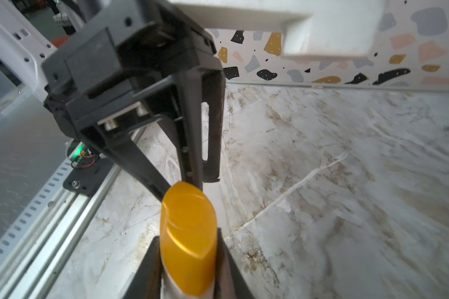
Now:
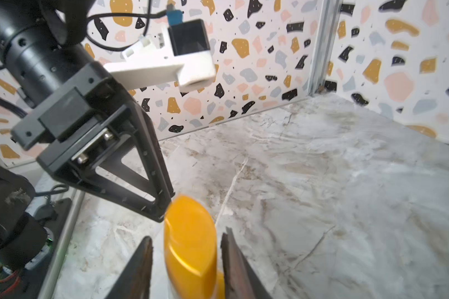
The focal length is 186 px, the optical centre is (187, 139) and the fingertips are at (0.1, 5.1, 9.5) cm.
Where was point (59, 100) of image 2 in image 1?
[86, 42]
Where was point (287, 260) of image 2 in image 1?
out of view
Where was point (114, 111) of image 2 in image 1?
[154, 83]
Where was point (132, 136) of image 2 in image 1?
[172, 121]
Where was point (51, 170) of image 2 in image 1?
[75, 127]
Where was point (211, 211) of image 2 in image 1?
[265, 194]
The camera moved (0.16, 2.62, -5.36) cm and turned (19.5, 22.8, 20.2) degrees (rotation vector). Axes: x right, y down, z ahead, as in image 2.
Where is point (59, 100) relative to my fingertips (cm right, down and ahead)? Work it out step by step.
Same point in image 1: (86, 42)
Lens distortion: small
Without the rotation = (86, 42) rotated by (-19.5, -22.8, -20.2) degrees = (-54, 156)
Disparity in x = -54 - 59 = -113 px
Pixels from centre = -54 - 187 = -241 px
Depth = (focal length * move right - pixels from centre * move ahead) / disparity = (186 * 0.16 - (-241) * (-5.36)) / (-113) = (29.76 - 1291.76) / (-113) = -1262 / (-113) = 11.2 cm
Right of the camera = (x - centre x) * depth / focal length = (59 - 187) * 11.2 / 186 = -7.7 cm
Down from the camera = (y - centre y) * depth / focal length = (100 - 139) * 11.2 / 186 = -2.3 cm
Offset = (right, down, depth) - fingertips = (-7.7, -2.3, 11.2) - (0.1, 5.1, 9.5) = (-7.8, -7.4, 1.7) cm
Between the fingers? no
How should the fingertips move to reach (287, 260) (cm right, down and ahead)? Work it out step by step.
Same point in image 1: out of view, so can't triangulate
Estimated depth: about 24.5 cm
Right of the camera: about 13.1 cm
Down from the camera: about 14.9 cm
Offset = (right, down, depth) - fingertips = (13.1, 14.9, 24.5) - (0.1, 5.1, 9.5) = (13.0, 9.8, 15.0) cm
Between the fingers? no
